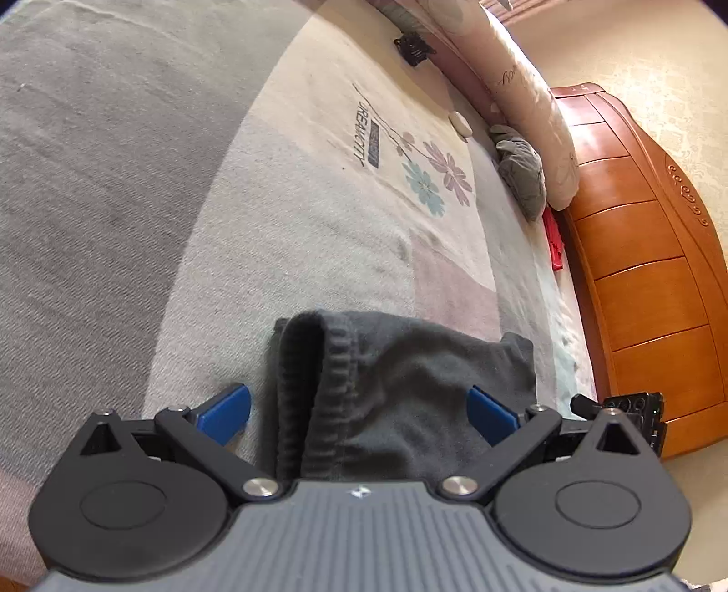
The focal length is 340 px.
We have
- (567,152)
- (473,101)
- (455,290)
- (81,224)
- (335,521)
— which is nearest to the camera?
(335,521)

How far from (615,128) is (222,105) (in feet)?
5.553

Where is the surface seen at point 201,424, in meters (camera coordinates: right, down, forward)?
(-0.051, 0.038, 0.097)

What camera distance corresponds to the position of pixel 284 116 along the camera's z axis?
8.72 inches

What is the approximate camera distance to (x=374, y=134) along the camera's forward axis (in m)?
0.316

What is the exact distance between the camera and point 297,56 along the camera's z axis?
0.857 feet

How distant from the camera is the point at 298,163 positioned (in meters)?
0.217

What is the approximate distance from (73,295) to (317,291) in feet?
0.439

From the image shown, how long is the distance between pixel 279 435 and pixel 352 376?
43 millimetres

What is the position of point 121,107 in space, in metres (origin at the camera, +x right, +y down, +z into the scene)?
(-0.133, -0.112, 0.129)

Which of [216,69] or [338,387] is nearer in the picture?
[338,387]

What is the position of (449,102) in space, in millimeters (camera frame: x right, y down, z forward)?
(184, -425, 594)

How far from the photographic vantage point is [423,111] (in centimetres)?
45.5

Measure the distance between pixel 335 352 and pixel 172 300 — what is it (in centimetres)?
7.7

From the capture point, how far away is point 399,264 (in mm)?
268

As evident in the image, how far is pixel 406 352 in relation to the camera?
0.187 metres

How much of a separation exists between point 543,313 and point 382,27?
0.641 meters

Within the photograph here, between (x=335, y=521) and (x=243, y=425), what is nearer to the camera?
(x=335, y=521)

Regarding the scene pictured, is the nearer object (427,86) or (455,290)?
(455,290)

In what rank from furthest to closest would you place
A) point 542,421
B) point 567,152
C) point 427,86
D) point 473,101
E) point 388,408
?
point 567,152 → point 473,101 → point 427,86 → point 388,408 → point 542,421

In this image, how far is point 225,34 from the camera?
20.0cm

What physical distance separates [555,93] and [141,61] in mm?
1934

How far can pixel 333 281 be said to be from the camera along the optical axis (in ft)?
0.691
